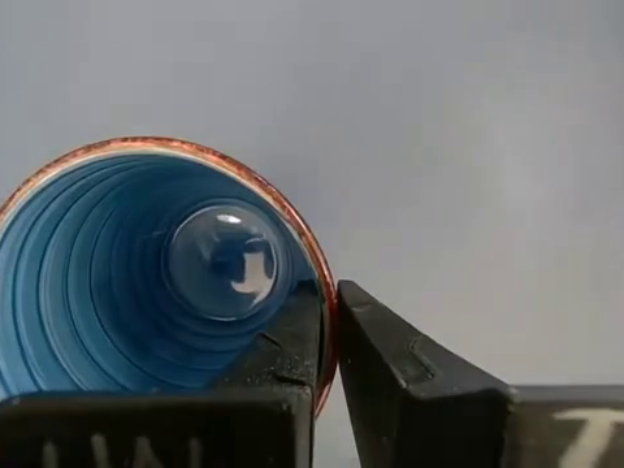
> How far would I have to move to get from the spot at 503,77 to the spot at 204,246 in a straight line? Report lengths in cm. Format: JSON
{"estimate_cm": 15.6}
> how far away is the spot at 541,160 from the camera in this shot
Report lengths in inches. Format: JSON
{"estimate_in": 7.9}
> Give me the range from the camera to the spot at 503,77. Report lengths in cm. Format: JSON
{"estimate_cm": 19.8}
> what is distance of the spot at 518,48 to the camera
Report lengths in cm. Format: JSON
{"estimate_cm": 19.7}
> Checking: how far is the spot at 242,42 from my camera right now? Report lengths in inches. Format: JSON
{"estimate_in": 8.1}
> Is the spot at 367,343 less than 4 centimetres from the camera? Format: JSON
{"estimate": false}
